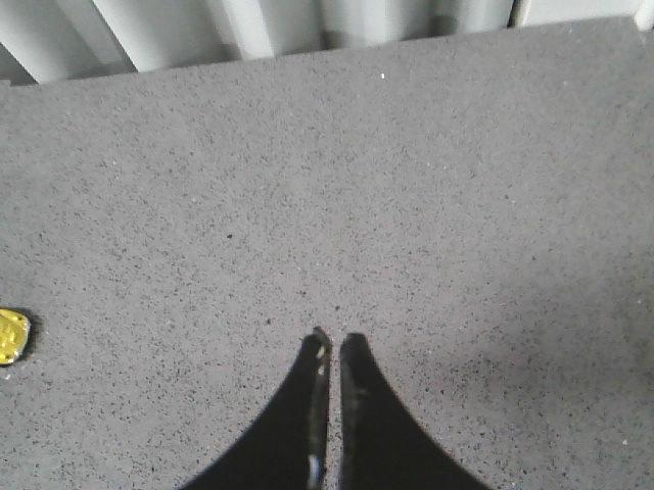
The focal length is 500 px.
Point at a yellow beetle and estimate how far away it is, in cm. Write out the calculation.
Location: (14, 324)
Edges: (15, 311), (15, 360)
Span in the image = 360 - 311 = 49 px
Actual span ~ 4.1 cm
Distance = focal length * actual span / span in the image = 500 * 4.1 / 49 = 41.8 cm
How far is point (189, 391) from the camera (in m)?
0.403
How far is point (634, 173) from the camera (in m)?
0.436
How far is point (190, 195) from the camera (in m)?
0.484
